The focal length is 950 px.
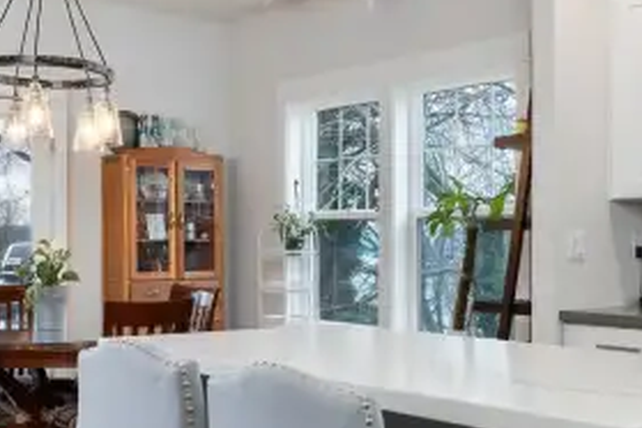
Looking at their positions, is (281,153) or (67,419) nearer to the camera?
(67,419)

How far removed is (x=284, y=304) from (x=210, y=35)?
6.32 ft

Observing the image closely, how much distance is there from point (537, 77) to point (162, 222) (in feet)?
9.15

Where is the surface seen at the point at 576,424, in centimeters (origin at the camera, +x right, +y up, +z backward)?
(36, -30, -137)

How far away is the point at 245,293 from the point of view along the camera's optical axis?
6394mm

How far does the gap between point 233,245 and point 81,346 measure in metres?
2.88

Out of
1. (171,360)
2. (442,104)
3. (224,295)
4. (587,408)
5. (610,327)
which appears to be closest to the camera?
(587,408)

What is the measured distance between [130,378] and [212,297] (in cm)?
232

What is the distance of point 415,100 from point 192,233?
1.69 meters

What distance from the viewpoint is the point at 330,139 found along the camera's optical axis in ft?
19.6

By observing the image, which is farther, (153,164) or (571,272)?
(153,164)

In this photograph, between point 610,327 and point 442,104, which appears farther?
point 442,104

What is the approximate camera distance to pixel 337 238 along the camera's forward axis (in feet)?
19.3

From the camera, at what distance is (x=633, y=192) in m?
3.93

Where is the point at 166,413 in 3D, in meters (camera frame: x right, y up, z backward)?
(-0.30, -0.39, -1.84)

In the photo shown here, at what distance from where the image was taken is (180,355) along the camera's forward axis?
212 centimetres

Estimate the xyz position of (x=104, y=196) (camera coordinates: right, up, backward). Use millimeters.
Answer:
(-1353, 106, -5916)

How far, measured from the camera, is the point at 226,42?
664 cm

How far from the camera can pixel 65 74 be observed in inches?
232

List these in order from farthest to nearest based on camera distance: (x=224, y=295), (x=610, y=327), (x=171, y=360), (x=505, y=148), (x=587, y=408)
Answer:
(x=224, y=295), (x=505, y=148), (x=610, y=327), (x=171, y=360), (x=587, y=408)

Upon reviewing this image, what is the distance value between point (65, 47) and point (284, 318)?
7.12 feet

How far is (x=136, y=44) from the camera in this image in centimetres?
614

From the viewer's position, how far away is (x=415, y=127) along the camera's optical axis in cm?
538
